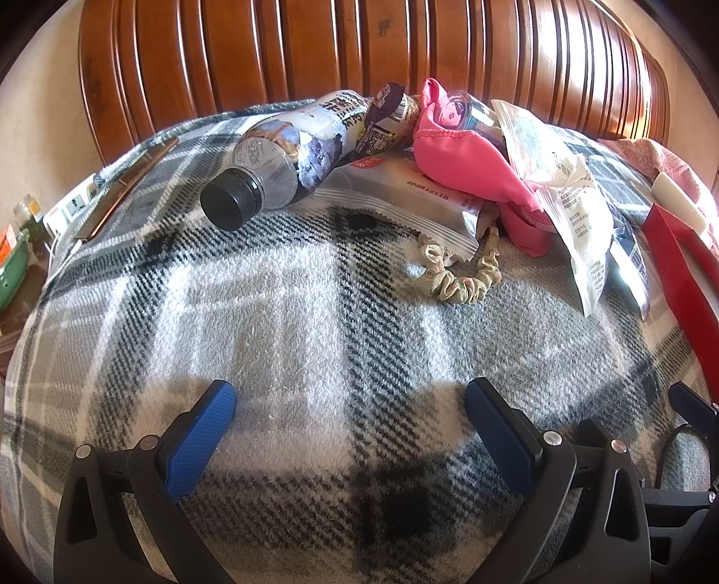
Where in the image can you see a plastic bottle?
(288, 157)

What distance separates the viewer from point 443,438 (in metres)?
0.09

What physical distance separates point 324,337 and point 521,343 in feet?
0.30

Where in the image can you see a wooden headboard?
(360, 54)

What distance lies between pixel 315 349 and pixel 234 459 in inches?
2.26

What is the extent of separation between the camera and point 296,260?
0.469 feet

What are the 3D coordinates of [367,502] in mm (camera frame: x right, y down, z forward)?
(6, 72, 79)

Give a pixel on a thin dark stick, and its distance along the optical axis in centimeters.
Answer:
(130,184), 21.2 centimeters

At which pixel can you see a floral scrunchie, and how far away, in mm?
(457, 282), 122 mm

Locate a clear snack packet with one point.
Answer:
[405,198]

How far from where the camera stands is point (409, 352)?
11.3 centimetres

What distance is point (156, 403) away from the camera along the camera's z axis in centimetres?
9.5

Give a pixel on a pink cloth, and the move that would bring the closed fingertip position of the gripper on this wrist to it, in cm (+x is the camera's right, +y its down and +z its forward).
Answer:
[468,171], offset (5.8, -9.9, -1.2)

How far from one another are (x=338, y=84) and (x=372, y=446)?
0.46 meters

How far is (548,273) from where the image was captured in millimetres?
137

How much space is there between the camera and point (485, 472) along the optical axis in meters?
0.08

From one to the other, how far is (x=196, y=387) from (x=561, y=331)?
0.18m

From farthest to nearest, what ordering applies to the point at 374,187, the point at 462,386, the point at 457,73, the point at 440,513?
the point at 457,73, the point at 374,187, the point at 462,386, the point at 440,513

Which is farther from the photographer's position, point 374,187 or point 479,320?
point 374,187

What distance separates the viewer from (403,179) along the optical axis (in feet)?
0.46

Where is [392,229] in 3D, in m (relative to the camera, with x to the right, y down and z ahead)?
(0.024, -0.041, 0.157)

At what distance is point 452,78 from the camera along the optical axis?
340 millimetres

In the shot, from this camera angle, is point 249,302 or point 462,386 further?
point 249,302
